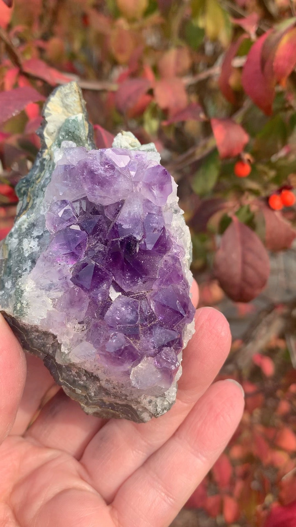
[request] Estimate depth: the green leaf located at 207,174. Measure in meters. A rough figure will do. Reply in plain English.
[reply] The green leaf located at 207,174 lies at roughly 0.32 meters from the camera.
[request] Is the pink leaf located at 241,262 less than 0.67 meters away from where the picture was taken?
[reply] Yes
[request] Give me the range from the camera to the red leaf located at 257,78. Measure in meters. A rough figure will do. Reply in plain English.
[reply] Seen from the camera, the red leaf located at 257,78 lies at a depth of 0.26 meters.
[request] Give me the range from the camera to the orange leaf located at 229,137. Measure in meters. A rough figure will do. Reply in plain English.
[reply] Along the camera's viewing axis, the orange leaf located at 229,137 is 0.27 meters out.
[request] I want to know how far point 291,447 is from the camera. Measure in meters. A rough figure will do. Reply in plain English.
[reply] The image puts point 291,447 at a depth of 0.38 meters.
